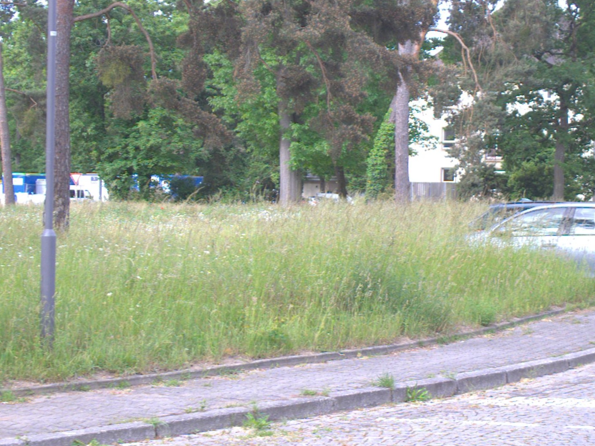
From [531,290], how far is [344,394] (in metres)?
6.86

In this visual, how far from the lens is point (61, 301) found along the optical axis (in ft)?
37.0

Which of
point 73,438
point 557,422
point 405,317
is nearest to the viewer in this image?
point 73,438

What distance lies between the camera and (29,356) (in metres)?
10.8

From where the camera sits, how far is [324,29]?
22098 millimetres

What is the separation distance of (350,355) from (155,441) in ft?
13.0

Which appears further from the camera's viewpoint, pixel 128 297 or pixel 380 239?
pixel 380 239

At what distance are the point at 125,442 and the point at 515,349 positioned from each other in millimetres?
6393

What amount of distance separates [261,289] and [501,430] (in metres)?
3.81

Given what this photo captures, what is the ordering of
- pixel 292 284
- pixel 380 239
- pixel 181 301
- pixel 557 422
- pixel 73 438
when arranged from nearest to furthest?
pixel 73 438 < pixel 557 422 < pixel 181 301 < pixel 292 284 < pixel 380 239

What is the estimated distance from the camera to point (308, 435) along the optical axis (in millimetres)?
10099

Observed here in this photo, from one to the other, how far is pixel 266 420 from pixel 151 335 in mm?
2063

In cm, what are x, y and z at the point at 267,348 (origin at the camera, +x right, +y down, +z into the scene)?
(-26, 106, 1254)

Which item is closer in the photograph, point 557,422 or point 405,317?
point 557,422

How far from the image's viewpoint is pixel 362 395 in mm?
11328

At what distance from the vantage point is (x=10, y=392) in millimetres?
10328

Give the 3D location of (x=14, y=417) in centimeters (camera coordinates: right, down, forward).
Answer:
(-190, 130, 989)

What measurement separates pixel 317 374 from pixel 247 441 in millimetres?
2685

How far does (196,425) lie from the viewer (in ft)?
32.1

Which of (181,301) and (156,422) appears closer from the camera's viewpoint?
(156,422)

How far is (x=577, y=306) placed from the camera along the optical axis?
18.6 metres

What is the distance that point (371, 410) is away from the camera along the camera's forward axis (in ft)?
36.5

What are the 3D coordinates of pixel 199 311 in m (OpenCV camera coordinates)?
(-0.84, 0.75, 12.70)
